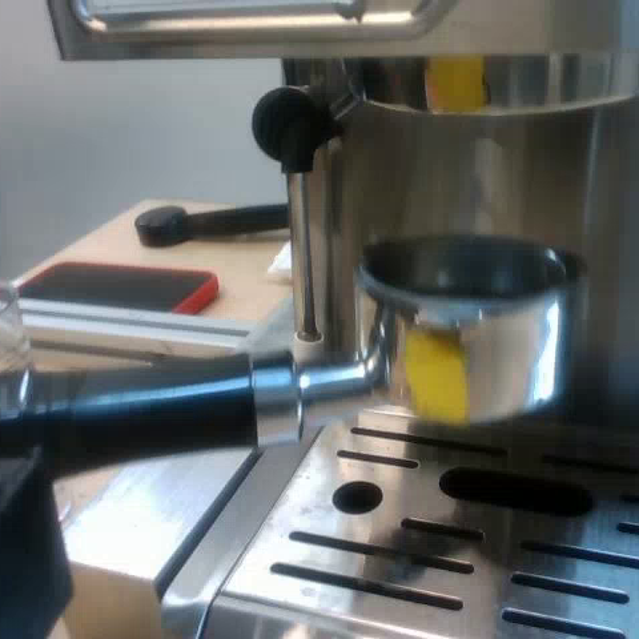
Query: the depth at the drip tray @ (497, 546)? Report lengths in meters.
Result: Roughly 0.277 meters
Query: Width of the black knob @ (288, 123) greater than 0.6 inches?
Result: Yes
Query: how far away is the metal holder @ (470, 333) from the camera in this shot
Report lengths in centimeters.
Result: Roughly 20.6 centimeters
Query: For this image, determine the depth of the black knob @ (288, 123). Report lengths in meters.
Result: Roughly 0.298 meters
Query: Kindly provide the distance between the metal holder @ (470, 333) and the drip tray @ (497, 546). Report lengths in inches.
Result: Roughly 4.1 inches
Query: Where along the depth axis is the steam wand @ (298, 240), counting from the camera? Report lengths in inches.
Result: Roughly 12.6 inches
